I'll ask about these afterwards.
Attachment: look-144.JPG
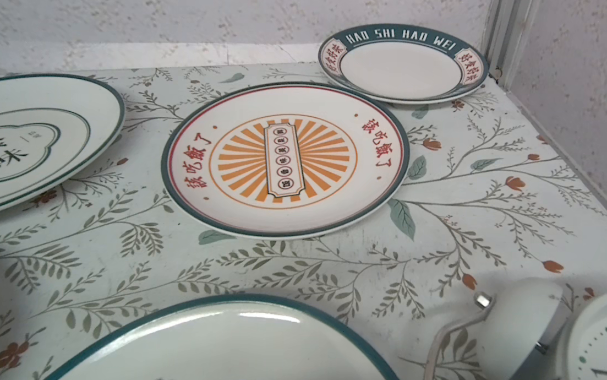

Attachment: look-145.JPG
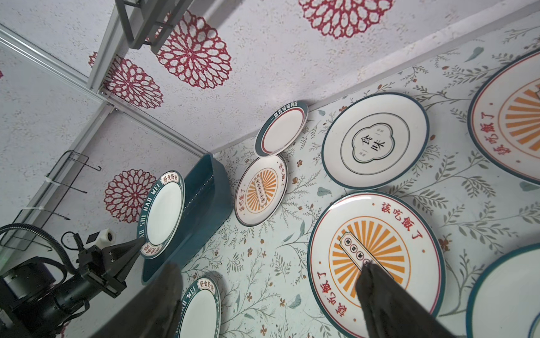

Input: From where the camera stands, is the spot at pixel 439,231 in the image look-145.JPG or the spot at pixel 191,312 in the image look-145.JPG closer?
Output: the spot at pixel 439,231 in the image look-145.JPG
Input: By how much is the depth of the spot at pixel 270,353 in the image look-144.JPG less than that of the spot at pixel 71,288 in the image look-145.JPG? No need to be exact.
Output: 23 cm
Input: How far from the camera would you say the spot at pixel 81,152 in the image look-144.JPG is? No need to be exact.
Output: approx. 31 cm
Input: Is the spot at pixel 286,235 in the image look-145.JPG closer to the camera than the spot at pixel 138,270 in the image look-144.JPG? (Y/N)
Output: N
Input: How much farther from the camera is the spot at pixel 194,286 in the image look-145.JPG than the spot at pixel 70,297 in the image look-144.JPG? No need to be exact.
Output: 31 cm
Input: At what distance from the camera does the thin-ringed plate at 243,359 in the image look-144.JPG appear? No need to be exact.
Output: approx. 19 cm
